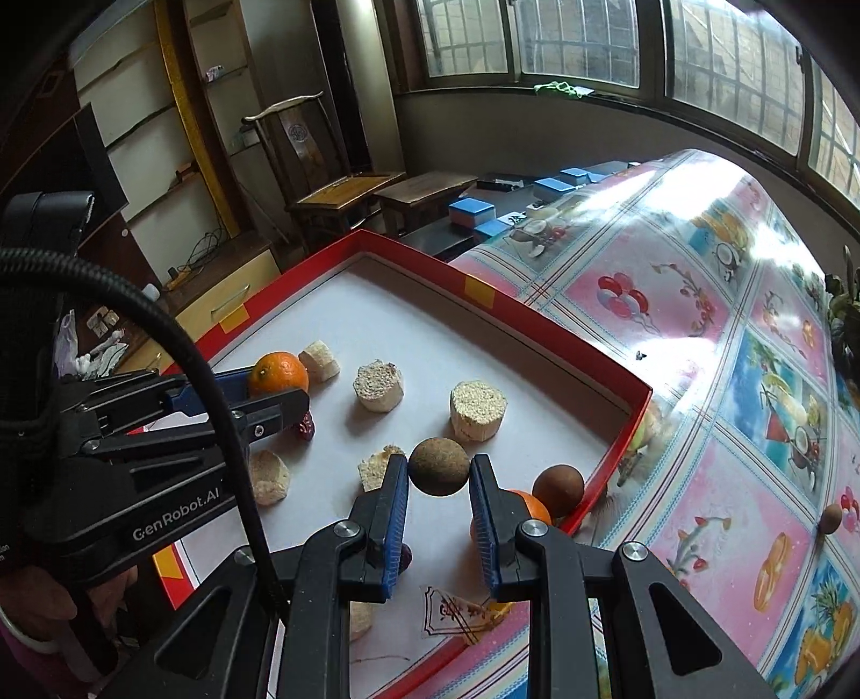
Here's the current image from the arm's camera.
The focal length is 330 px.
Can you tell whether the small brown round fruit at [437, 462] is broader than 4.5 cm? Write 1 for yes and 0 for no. 0
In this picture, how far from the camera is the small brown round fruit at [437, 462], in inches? 4.5 in
